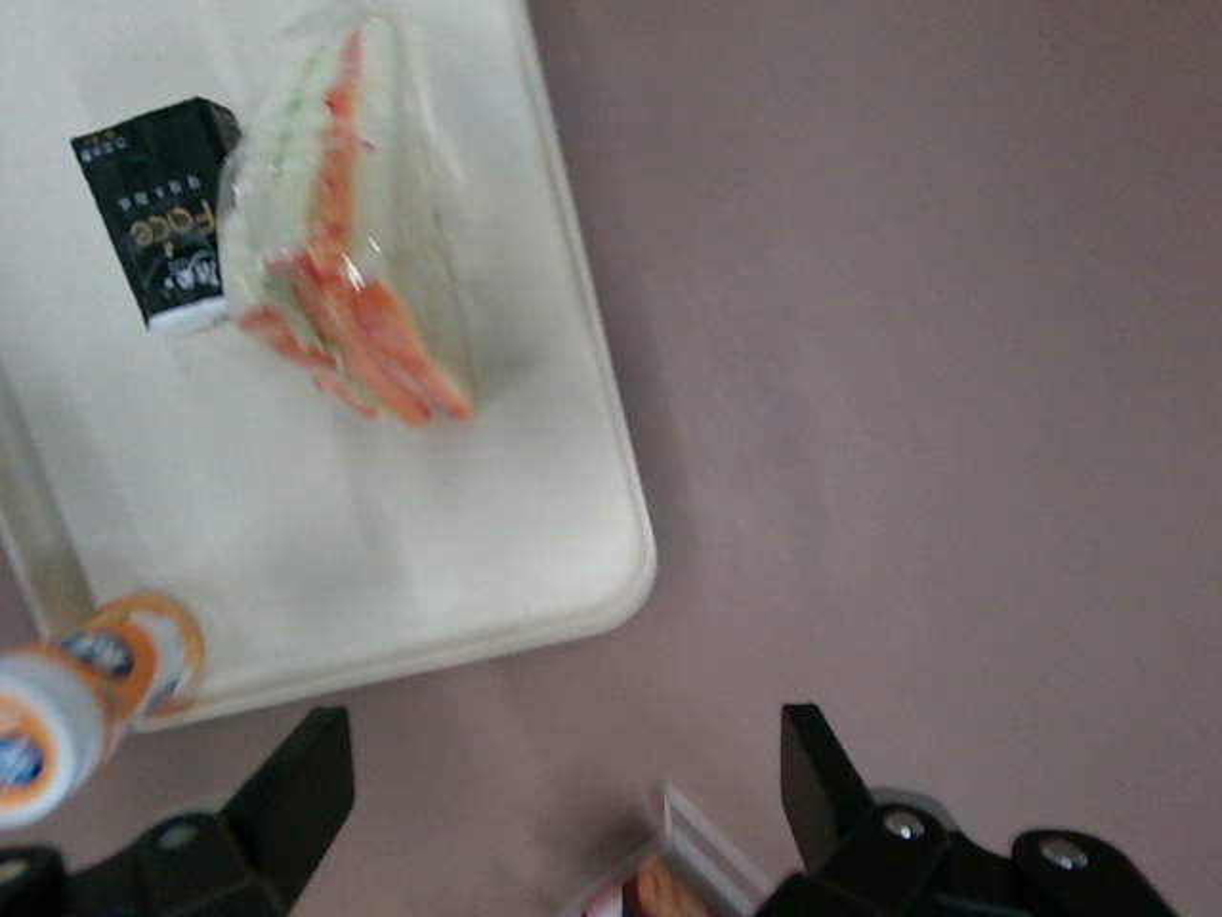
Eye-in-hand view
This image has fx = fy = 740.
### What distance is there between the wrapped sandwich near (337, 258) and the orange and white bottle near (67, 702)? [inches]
7.2 inches.

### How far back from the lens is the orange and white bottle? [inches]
9.8 inches.

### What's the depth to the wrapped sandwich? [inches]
8.1 inches.

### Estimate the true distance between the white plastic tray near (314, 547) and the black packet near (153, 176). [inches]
6.1 inches.

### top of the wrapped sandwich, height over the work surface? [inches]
3.8 inches.

